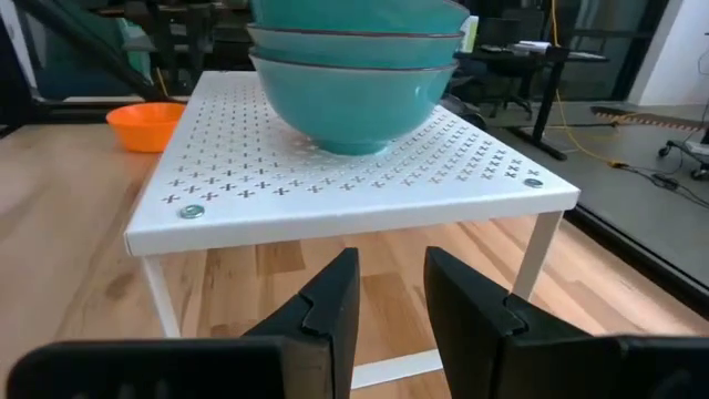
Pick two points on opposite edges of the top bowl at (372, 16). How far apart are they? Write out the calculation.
Actual span ≈ 10.4 cm
Edge pixels: (254, 16), (468, 16)
Apparent span = 468 - 254 = 214 px
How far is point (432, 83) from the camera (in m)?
0.180
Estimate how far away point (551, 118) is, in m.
3.608
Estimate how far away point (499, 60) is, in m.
2.588
